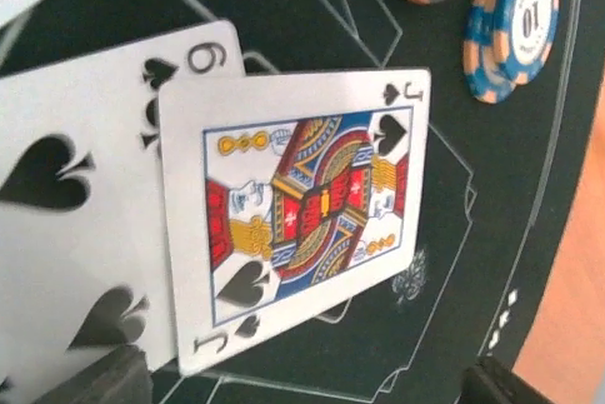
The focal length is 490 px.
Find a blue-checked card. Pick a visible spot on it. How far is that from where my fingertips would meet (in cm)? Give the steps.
Where the fingertips would meet: pixel (309, 379), depth ≈ 9.5 cm
Blue-checked card: pixel (294, 171), depth ≈ 11.3 cm
Ahead = object depth - fingertip depth = 11.3 - 9.5 = 1.8 cm
Right of the fingertips ≈ -0.3 cm
Down from the fingertips ≈ -4.2 cm
Total distance = sqrt(ahead^2 + right^2 + down^2) = sqrt(1.8^2 + (-0.3)^2 + (-4.2)^2) = 4.6 cm
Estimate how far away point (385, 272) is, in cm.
14.8
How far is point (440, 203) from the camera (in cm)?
16.3
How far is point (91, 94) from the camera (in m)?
0.08
